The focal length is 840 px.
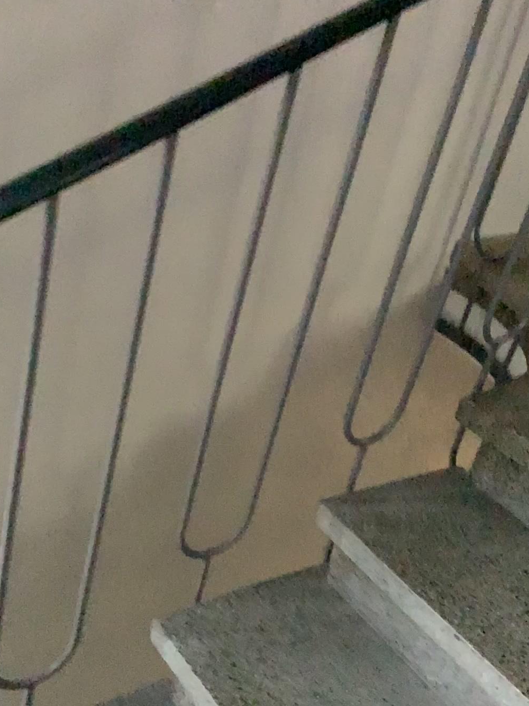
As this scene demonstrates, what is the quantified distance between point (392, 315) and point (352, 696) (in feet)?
3.72

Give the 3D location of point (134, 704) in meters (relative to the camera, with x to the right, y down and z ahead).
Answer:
(-0.22, 0.59, 1.39)

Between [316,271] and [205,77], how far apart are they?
0.40 m

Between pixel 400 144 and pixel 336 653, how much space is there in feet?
3.64

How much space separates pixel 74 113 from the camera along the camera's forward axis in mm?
1288

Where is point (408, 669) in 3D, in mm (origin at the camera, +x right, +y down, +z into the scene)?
(237, 520, 1360)

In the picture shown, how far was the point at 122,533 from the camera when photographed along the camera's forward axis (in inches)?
74.2

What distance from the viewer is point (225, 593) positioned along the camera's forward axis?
1.50 meters

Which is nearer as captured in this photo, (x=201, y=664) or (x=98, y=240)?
(x=201, y=664)

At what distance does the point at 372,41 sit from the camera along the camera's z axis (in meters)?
1.67

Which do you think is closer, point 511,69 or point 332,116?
point 332,116

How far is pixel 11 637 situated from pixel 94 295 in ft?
2.46

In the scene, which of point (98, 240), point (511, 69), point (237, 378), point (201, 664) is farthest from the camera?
point (511, 69)

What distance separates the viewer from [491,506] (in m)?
1.59

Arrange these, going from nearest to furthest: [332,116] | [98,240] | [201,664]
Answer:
[201,664] < [98,240] < [332,116]

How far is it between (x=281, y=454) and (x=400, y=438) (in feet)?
1.81

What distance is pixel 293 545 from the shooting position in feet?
7.68

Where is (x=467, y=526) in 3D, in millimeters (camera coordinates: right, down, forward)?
(365, 311, 1498)

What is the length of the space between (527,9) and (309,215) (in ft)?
2.54

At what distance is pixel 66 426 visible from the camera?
160 centimetres

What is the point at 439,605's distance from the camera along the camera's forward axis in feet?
4.25

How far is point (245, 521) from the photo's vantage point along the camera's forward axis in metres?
1.51
